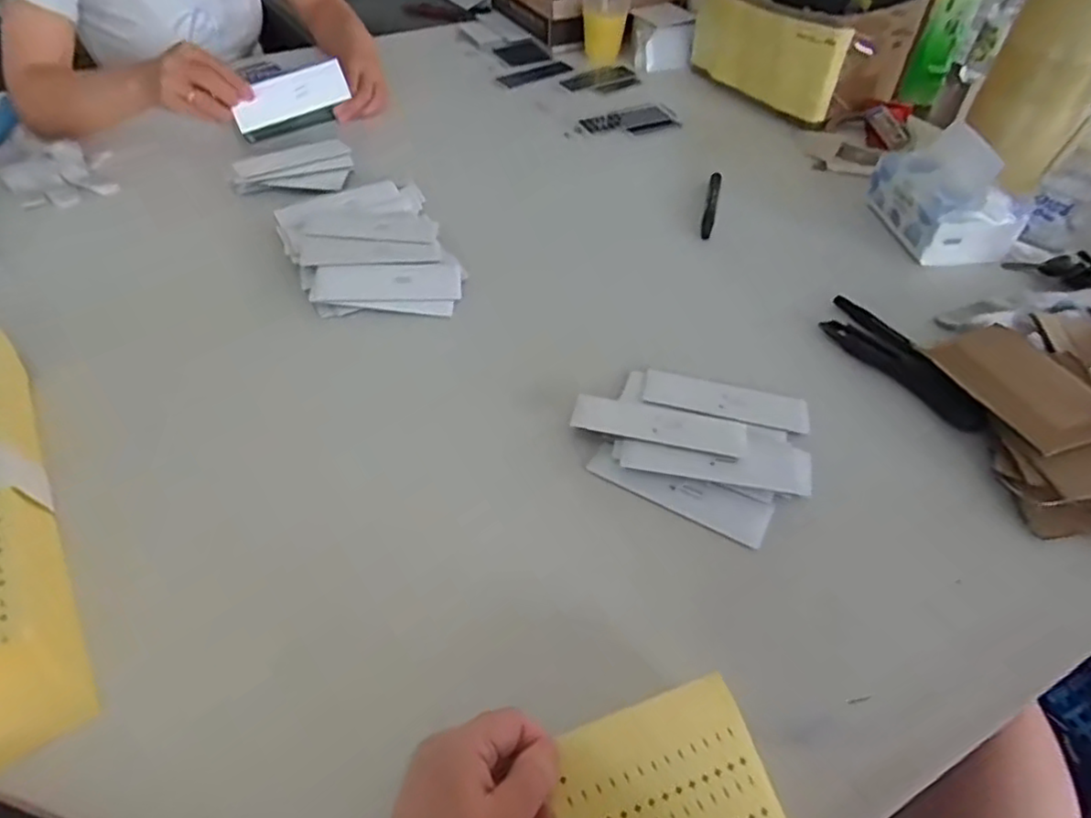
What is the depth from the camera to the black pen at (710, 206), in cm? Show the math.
Edges: (717, 172), (704, 240)
Physical span across the view: about 8.2 cm
Apparent span = sqrt((717 - 704)^2 + (240 - 172)^2) = 69 px
Focal length: about 670 px
Distance = focal length * physical span / apparent span = 670 * 8.2 / 69 = 79.6 cm
